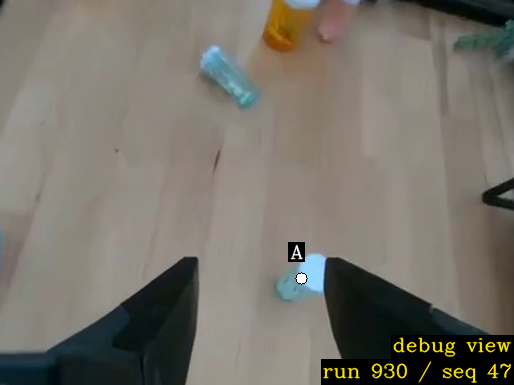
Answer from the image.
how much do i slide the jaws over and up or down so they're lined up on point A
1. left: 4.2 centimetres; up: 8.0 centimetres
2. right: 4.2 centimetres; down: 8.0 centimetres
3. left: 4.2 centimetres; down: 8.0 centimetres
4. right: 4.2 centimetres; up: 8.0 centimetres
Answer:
2
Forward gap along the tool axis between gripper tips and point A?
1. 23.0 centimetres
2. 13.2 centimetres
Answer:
2
